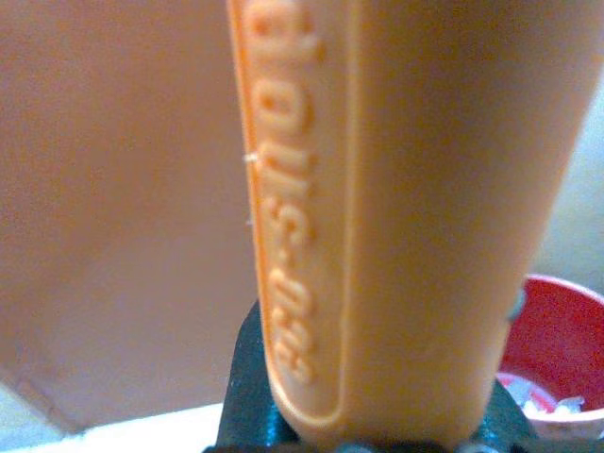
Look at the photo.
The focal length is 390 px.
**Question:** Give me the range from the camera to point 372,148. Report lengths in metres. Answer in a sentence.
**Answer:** In this image, the depth of point 372,148 is roughly 0.050 m.

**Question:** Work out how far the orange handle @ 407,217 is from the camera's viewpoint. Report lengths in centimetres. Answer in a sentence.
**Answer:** The depth of the orange handle @ 407,217 is 5.1 cm.

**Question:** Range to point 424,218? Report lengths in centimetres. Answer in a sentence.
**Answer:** The z-distance from the camera to point 424,218 is 5.0 cm.

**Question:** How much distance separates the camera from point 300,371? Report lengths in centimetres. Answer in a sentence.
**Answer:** Seen from the camera, point 300,371 lies at a depth of 6.9 cm.

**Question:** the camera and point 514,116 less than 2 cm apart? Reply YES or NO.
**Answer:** NO.

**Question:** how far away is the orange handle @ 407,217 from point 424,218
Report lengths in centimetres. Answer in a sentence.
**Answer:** The distance separating point 424,218 and the orange handle @ 407,217 is roughly 0.2 cm.

